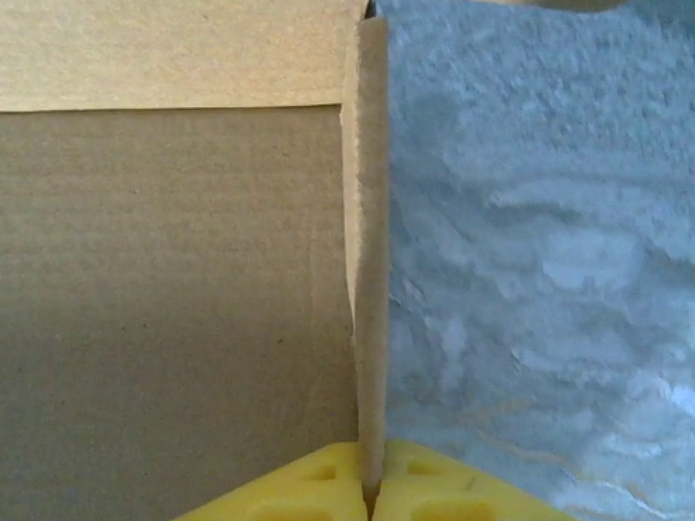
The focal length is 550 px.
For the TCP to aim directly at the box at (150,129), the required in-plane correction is 47 mm left and 48 mm up.
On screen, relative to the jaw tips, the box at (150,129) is higher.
